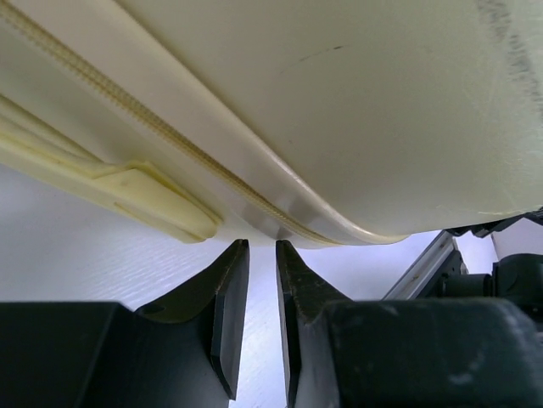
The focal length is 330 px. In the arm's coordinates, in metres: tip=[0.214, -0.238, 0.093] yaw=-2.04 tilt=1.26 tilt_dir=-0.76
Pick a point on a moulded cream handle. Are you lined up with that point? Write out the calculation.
Moulded cream handle: at (127, 186)
Spot straight below the gripper: (172, 260)
Gap right in the picture ≈ -0.054 m
Gap up in the picture ≈ 0.021 m
Picture right, in the arm's axes = (cos(yaw), sin(yaw)) = (cos(-2.04), sin(-2.04)) = (-0.452, -0.892)
Picture up, in the arm's axes = (-sin(yaw), cos(yaw)) = (0.892, -0.452)
Move = gap right × picture right + gap up × picture up = -0.054 × (-0.452, -0.892) + 0.021 × (0.892, -0.452) = (0.043, 0.039) m
Target = tip + move = (0.214, -0.238) + (0.043, 0.039) = (0.257, -0.199) m
Length of the move = √(0.043² + 0.039²) = 0.058 m
Lined up (within 0.02 m)? 0.058 ≥ 0.02, so no
